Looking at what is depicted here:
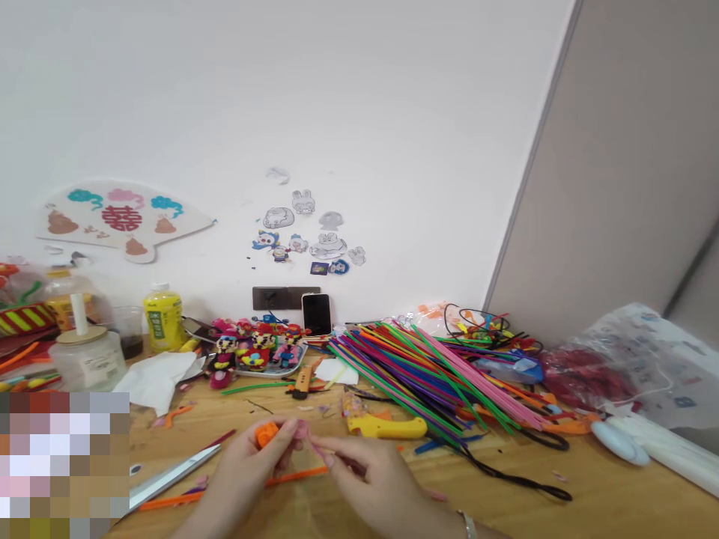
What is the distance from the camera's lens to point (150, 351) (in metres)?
0.511

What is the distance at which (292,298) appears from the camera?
61.9 centimetres

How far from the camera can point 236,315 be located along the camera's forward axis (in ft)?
2.016

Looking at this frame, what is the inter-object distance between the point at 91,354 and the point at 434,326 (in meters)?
0.694

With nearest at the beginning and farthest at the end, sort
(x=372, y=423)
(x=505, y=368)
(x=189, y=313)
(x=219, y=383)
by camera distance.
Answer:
(x=372, y=423), (x=219, y=383), (x=505, y=368), (x=189, y=313)

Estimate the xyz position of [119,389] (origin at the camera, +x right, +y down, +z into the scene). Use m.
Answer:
(-0.413, 0.273, 0.393)

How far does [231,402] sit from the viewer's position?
0.389 m

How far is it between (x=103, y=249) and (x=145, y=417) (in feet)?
1.473

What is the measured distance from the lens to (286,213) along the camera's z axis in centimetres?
55.0

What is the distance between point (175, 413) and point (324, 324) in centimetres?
39.4

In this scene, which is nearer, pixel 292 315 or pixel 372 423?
pixel 372 423

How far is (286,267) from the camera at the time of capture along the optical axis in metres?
0.595

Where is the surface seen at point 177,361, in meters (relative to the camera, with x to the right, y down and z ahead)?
(-0.355, 0.237, 0.448)

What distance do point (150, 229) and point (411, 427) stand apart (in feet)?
2.263

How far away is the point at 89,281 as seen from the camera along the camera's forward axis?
508 mm

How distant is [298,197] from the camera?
1.782ft

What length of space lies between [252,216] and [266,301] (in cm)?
28.0

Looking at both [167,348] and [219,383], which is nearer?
[219,383]

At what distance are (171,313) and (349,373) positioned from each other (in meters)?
0.409

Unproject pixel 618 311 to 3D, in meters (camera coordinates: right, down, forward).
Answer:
(0.477, 0.104, 0.467)

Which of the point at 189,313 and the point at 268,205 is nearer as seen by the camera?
the point at 268,205

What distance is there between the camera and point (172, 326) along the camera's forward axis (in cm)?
50.3

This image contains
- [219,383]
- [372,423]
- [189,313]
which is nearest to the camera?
[372,423]
